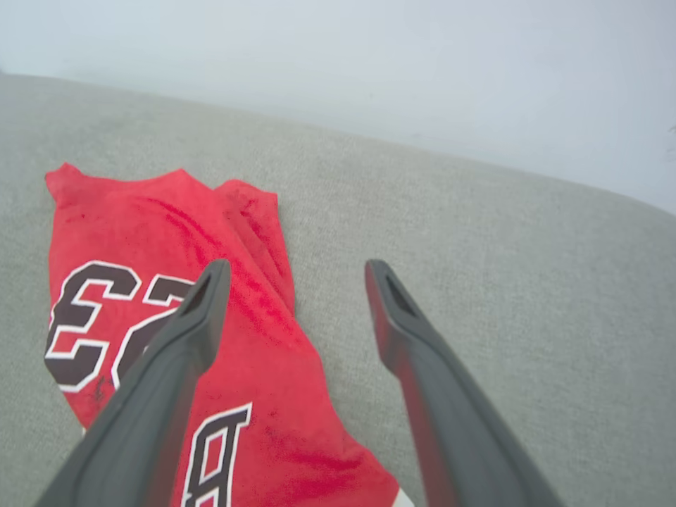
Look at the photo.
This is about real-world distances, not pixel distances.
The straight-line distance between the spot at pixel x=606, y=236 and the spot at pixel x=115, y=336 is 0.426 m.
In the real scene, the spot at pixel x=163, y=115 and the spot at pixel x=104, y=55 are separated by 0.403 m, point to point.
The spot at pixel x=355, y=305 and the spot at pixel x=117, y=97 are 0.461 m apart.
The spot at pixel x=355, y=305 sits 0.265 m from the camera.
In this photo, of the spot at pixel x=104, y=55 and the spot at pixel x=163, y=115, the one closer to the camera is the spot at pixel x=163, y=115.
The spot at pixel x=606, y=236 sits 0.358 m from the camera.
